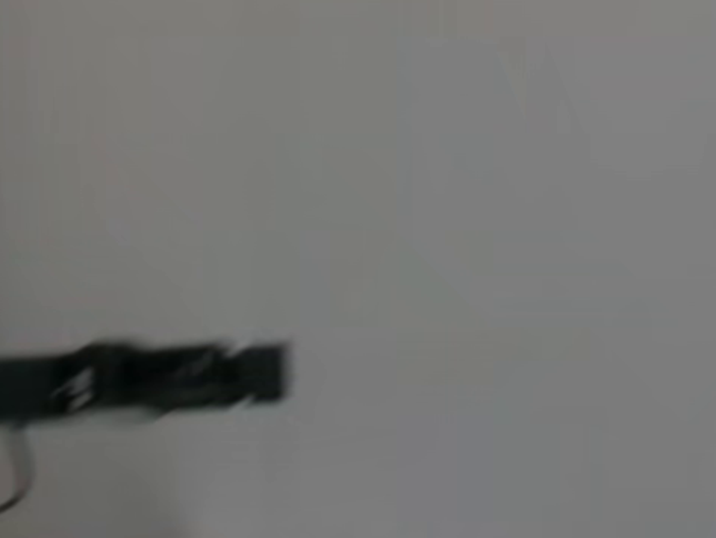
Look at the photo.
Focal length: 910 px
### Relative to the camera, is the spot at (689, 464) farther off than the spot at (241, 452)?
no

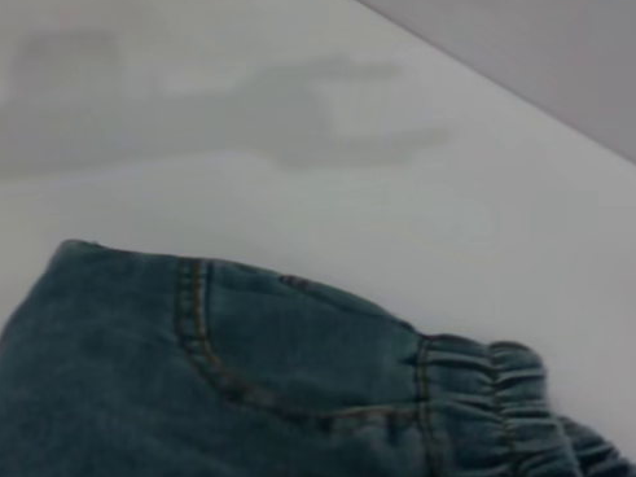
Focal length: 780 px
### Relative to the camera, is the spot at (384, 118) farther off than the spot at (231, 252)?
yes

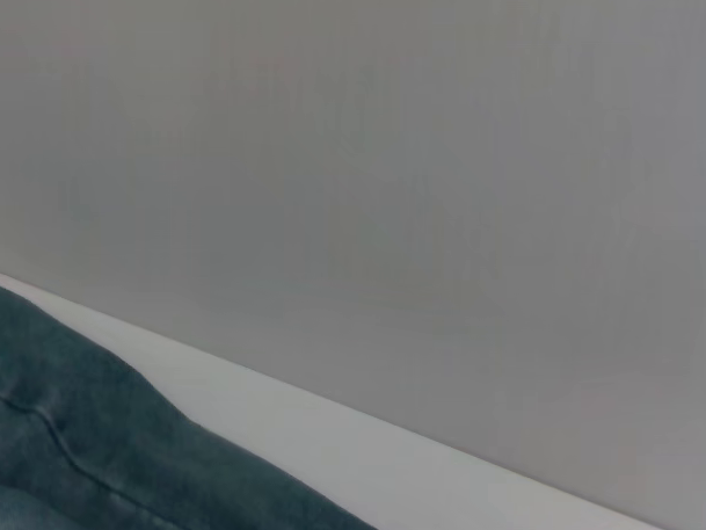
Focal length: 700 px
### Relative to the camera, is the spot at (381, 488) farther off than the spot at (697, 100)?
yes

